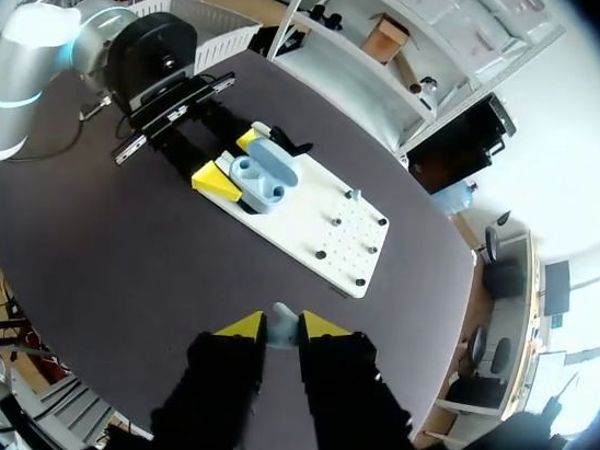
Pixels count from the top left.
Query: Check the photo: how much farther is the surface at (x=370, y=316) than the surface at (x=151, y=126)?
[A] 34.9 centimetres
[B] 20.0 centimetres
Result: B
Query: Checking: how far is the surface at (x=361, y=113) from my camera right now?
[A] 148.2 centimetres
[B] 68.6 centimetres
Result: A
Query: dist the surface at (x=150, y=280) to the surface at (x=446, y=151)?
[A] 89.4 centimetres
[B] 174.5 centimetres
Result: B
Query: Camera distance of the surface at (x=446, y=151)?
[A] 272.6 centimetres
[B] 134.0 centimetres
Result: B
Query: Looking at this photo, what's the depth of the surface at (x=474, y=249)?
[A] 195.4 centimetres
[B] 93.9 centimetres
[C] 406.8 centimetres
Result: A
